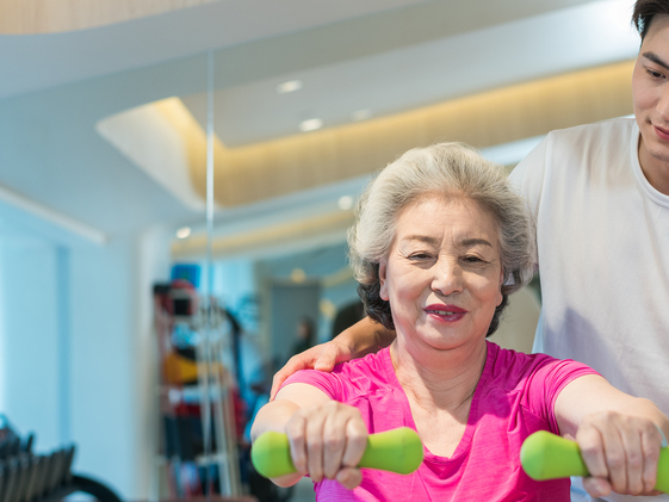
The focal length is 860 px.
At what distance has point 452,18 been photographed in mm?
2728

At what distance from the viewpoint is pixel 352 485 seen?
1006 mm

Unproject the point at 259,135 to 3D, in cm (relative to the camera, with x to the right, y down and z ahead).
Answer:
(-27, -41, 310)

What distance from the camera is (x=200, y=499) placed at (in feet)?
12.1

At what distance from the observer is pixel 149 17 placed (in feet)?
8.53

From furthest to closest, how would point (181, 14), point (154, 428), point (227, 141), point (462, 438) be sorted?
point (154, 428) → point (227, 141) → point (181, 14) → point (462, 438)

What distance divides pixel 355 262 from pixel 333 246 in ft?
5.07

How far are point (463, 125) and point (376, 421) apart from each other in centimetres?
160

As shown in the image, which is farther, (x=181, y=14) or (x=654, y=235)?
(x=181, y=14)

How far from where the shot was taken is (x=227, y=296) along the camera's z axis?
3.14 m

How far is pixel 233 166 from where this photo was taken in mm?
3139

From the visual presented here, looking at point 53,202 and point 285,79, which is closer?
point 285,79

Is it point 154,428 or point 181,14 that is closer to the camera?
point 181,14

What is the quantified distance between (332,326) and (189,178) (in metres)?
0.81

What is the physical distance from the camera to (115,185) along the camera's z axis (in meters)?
3.99

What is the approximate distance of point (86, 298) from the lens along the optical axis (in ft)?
16.5

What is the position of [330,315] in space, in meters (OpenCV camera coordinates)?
(-0.01, 0.22, 2.97)

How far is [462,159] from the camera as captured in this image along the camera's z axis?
1.31m

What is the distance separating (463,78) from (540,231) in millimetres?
1315

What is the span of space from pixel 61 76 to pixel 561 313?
2.31m

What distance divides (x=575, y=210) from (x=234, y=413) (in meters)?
2.11

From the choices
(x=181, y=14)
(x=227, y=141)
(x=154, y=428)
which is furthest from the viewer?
(x=154, y=428)

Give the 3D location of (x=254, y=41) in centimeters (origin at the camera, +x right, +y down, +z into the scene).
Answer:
(-27, -72, 298)
